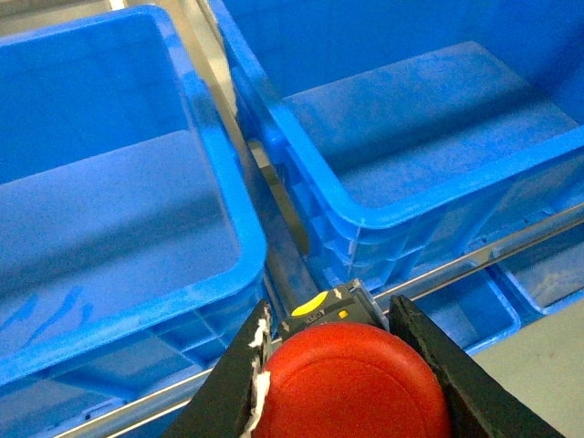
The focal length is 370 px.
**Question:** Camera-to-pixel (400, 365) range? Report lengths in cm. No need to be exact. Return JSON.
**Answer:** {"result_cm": 7}

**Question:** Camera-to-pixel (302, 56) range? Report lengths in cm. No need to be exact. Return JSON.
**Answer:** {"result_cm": 48}

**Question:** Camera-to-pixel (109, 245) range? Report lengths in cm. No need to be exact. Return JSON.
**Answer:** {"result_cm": 41}

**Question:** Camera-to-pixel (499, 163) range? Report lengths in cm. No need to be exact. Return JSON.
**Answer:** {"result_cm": 25}

